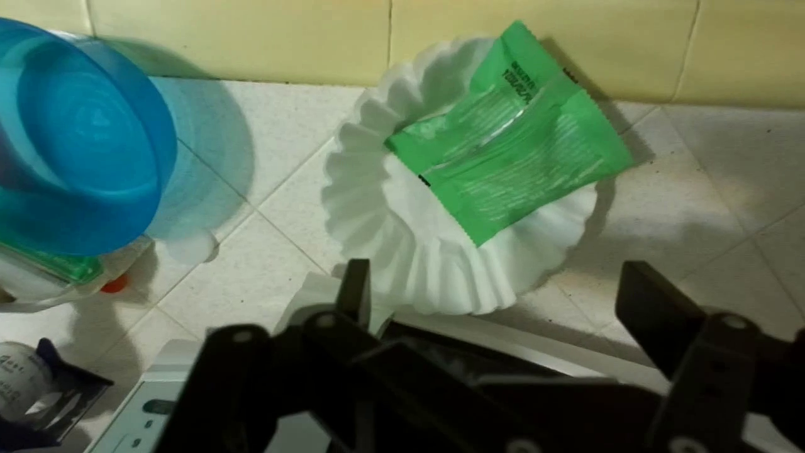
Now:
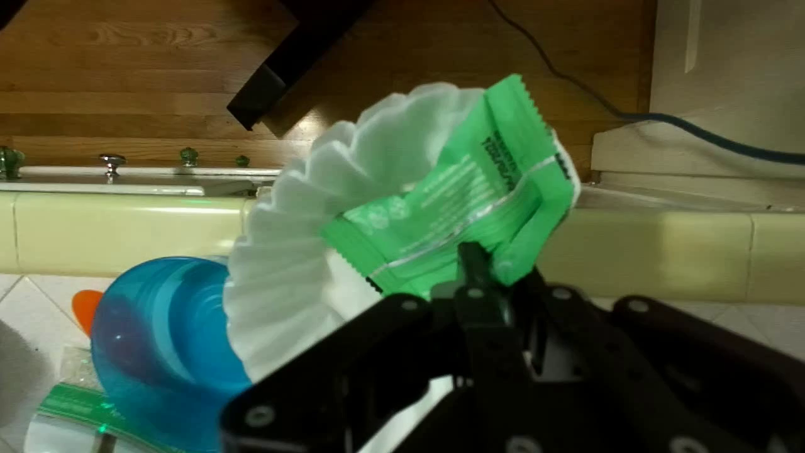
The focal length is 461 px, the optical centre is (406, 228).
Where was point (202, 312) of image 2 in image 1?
[59, 105]
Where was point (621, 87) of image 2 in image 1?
out of view
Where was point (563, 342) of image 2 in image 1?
on the gripper
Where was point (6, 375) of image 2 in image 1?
out of view
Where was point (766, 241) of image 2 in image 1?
[708, 29]
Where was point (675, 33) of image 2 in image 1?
out of view
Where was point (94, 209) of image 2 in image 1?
out of view
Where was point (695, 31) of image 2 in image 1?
out of view
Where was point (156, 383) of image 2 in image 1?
[17, 187]
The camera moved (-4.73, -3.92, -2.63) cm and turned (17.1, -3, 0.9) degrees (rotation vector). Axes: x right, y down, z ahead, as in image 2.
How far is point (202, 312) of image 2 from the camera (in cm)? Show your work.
Same point in image 1: (59, 105)
Lens distortion: small
Without the rotation = (59, 105) rotated by (-17.1, 3, -0.9) degrees = (105, 252)
Shift in x = 105 - 202 = -97 px
Pixels from centre = 105 - 406 = -301 px
Depth = (focal length * move right - pixels from centre * move ahead) / shift = (461 * (-4.73) - (-301) * (-2.63)) / (-97) = (-2180.53 - 791.63) / (-97) = -2972.16 / (-97) = 30.6 cm
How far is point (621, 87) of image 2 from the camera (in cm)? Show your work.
Same point in image 1: out of view, so can't triangulate
Depth: about 112.3 cm
